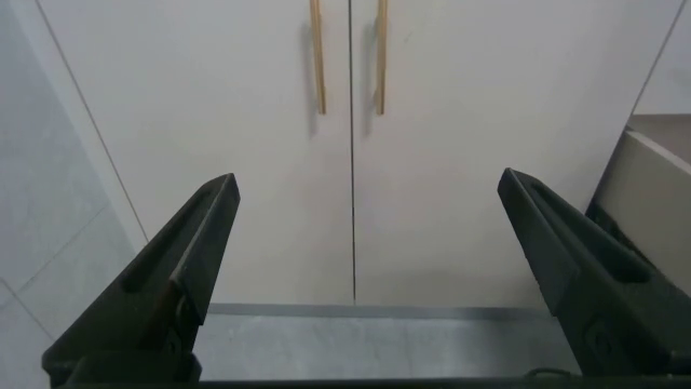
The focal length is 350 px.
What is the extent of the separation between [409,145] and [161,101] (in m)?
0.361

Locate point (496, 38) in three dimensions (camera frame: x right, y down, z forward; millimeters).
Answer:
(184, -197, 433)

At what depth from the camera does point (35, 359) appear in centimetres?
47.5

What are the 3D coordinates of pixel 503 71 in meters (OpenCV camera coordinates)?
(0.204, -0.164, 0.457)

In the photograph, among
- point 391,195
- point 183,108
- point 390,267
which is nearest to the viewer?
point 183,108

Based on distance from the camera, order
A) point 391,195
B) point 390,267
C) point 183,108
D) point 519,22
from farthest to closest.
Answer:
point 390,267 → point 391,195 → point 183,108 → point 519,22

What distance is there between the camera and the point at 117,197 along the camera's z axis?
1.942 ft

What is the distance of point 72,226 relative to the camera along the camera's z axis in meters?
0.526

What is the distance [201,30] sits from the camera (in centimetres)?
43.8

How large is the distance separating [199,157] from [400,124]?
310 mm

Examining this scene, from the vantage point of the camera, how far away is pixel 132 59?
0.462 meters

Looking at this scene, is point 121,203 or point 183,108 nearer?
point 183,108

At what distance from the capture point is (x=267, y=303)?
0.747 metres

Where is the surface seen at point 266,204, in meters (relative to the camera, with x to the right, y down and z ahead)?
(-0.136, 0.011, 0.596)

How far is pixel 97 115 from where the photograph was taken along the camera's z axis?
508 mm

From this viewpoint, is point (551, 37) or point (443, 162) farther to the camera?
point (443, 162)

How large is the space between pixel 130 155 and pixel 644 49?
72.6 cm

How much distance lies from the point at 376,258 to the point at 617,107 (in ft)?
1.428

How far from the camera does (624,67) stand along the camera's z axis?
44.9 cm

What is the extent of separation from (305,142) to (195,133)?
0.163 m

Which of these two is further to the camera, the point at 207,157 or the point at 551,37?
the point at 207,157

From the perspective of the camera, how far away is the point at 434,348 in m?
0.762

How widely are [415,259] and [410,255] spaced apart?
0.050ft
